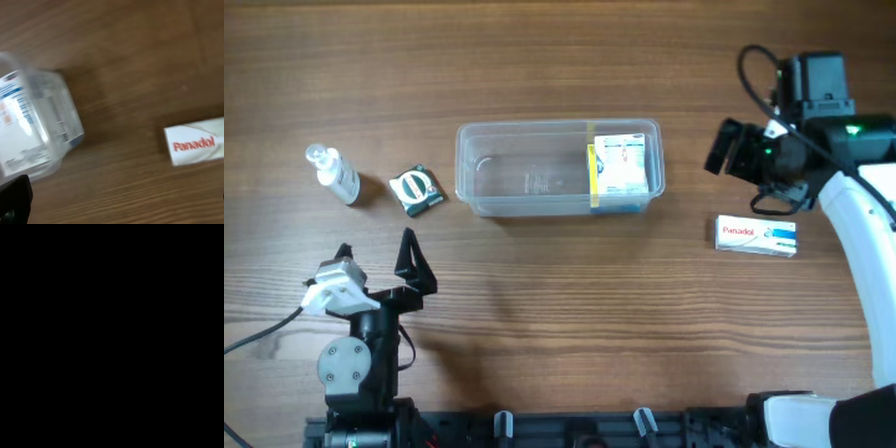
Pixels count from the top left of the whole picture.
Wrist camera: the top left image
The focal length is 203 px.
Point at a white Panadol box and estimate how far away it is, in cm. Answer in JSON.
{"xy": [221, 137], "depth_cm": 23.4}
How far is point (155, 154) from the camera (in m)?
0.280
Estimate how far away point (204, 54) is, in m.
0.253
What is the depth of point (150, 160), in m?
0.282
